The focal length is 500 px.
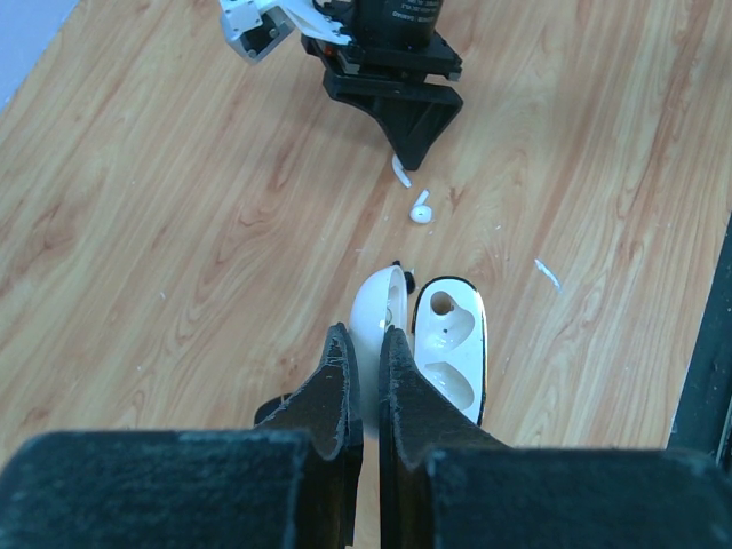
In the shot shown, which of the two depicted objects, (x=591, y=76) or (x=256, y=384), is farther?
(x=591, y=76)

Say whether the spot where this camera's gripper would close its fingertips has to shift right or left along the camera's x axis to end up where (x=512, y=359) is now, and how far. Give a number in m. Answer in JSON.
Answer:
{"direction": "right", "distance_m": 0.108}

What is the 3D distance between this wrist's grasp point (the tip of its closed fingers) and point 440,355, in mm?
22

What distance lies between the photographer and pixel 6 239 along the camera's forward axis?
490 mm

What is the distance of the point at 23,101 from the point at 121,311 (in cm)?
29.3

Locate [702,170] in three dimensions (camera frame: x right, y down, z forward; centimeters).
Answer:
(26.8, -8.2, 38.5)

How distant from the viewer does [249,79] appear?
499 millimetres

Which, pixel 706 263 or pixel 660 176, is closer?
pixel 706 263

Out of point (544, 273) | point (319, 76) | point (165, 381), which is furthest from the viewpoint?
point (319, 76)

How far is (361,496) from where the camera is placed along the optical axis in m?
0.047

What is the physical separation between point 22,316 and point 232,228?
213 mm

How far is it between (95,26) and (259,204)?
1.058ft

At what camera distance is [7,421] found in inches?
16.83

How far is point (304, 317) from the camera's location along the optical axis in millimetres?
408

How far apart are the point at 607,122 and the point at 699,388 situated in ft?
0.733

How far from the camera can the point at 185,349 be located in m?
0.418

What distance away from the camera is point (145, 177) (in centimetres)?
48.4

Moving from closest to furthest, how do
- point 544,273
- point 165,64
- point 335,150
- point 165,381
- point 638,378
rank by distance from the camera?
point 638,378 < point 544,273 < point 165,381 < point 335,150 < point 165,64

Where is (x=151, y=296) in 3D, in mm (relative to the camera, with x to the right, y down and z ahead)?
(-190, 20, 441)

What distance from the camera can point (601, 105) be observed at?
419 mm

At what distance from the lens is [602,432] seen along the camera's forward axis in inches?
13.39

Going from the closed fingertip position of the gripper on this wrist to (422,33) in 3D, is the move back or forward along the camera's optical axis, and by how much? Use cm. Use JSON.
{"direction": "forward", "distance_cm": 17.5}

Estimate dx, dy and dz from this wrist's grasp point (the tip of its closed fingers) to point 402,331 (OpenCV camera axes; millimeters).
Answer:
(8, -3, -8)

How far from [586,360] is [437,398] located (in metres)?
0.302

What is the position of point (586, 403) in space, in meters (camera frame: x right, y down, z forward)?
(0.157, 0.092, 0.348)

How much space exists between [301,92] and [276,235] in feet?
0.493

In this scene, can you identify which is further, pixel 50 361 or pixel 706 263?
pixel 50 361
